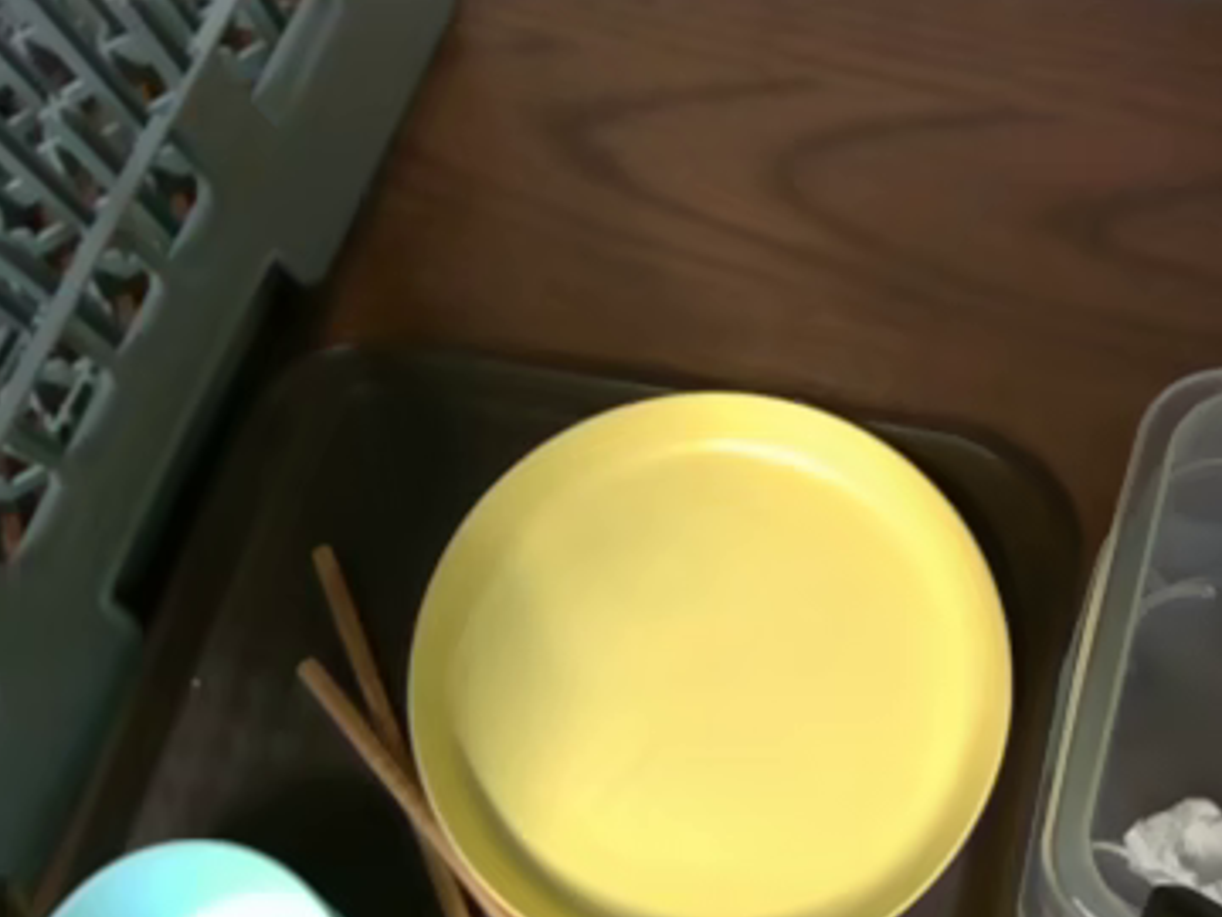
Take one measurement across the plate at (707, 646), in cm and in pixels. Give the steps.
True size ≈ 18.7 cm
Edge pixels: (409, 687), (1009, 687)
Size in pixels = 1009 − 409 = 600 px
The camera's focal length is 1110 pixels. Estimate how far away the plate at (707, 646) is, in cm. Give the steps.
Depth = focal length × true size ÷ size in pixels = 1110 × 18.7 ÷ 600 = 34.6 cm
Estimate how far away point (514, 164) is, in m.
0.45
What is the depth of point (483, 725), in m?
0.37
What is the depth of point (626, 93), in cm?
44.7
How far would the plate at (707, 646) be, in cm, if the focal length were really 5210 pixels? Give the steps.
Depth = focal length × true size ÷ size in pixels = 5210 × 18.7 ÷ 600 = 162.4 cm
